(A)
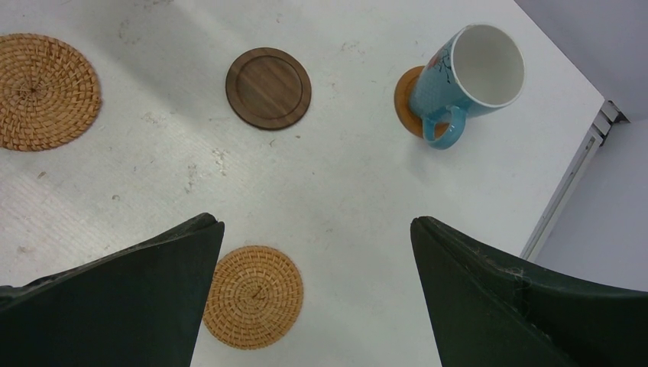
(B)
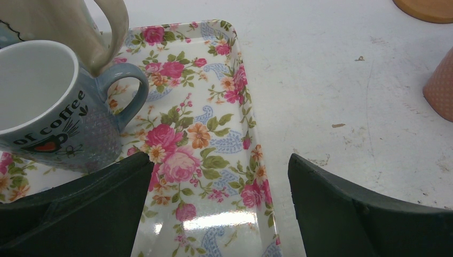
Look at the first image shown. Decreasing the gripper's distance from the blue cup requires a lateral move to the right.
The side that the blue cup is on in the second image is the left.
